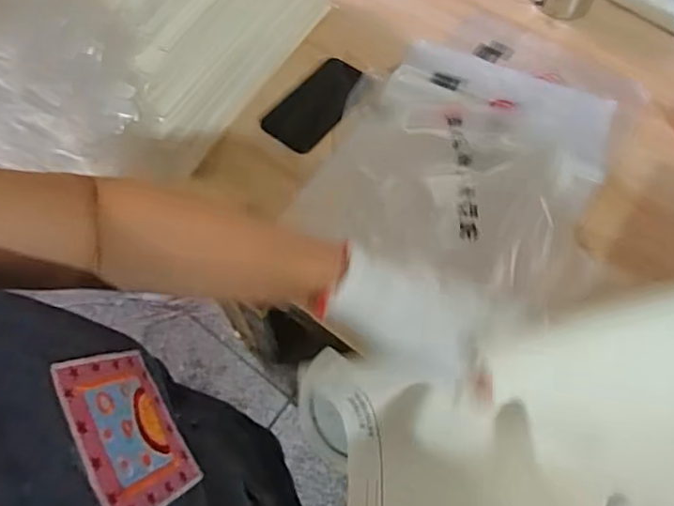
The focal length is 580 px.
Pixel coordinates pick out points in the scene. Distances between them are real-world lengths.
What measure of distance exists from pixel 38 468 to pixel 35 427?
0.017m

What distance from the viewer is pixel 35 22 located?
0.375 metres

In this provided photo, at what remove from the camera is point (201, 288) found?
0.411 metres

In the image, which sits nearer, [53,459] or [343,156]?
[53,459]

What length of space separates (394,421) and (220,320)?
1034 millimetres

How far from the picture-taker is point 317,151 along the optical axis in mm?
706

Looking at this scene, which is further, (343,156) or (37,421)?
(343,156)

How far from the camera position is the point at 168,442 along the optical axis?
34.2cm

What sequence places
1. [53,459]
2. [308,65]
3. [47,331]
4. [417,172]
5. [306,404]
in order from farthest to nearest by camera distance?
[306,404] → [308,65] → [417,172] → [47,331] → [53,459]

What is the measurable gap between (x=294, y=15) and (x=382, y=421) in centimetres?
48.4

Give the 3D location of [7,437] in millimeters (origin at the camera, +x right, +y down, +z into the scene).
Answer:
(-128, 70, 250)

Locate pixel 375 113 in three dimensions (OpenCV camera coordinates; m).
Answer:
(0.049, -0.178, 0.713)

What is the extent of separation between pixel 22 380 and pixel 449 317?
0.226 metres

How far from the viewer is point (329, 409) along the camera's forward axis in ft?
3.778

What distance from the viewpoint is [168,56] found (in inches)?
20.20

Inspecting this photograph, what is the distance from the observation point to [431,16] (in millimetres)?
809

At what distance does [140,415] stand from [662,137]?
0.674m

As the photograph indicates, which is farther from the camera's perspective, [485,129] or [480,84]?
[480,84]

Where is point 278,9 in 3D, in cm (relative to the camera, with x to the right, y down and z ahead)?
(-6.8, -28.5, 64.7)

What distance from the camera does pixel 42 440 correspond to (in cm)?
26.8

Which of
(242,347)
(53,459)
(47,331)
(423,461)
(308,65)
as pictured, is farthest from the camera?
(242,347)

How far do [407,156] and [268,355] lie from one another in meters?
0.904

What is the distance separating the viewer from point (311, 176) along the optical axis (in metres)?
0.694
